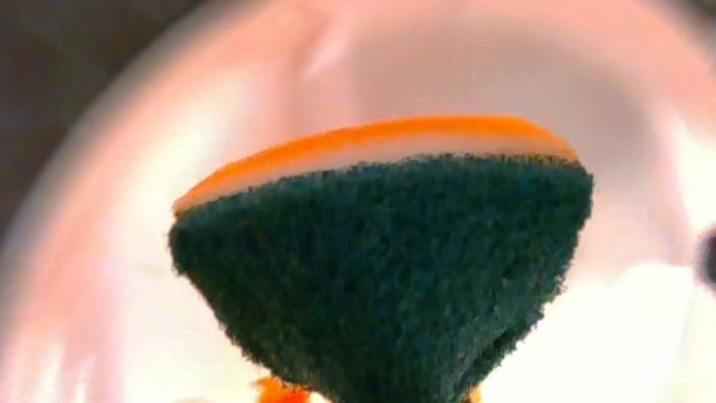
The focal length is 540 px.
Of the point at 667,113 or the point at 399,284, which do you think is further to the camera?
the point at 667,113

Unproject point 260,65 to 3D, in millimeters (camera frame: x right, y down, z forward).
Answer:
(-20, -29, 118)

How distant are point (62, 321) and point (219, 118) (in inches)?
2.02

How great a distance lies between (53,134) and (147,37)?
0.026m

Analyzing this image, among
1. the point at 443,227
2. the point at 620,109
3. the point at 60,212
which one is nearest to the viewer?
the point at 443,227

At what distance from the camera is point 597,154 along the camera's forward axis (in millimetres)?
145

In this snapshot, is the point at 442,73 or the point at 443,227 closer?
the point at 443,227

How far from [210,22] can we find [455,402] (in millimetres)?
88

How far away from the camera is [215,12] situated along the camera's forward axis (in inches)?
4.47

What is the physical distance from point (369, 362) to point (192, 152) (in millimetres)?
70

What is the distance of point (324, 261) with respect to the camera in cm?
6.0

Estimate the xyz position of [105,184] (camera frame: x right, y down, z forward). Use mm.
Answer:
(-49, -3, 112)

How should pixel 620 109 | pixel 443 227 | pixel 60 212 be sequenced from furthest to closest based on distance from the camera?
pixel 620 109 > pixel 60 212 > pixel 443 227

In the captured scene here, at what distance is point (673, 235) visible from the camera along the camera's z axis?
0.158 meters

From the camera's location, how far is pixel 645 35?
144mm

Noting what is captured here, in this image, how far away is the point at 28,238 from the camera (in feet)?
0.359

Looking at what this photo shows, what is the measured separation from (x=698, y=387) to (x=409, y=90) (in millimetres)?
147

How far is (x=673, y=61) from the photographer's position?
148 millimetres

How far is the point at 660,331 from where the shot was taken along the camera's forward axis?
0.163m

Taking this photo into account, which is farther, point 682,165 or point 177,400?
point 682,165

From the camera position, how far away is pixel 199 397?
0.124 meters

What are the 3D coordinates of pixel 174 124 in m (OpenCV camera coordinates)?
(-0.037, -0.015, 0.115)

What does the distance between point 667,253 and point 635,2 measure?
76 mm
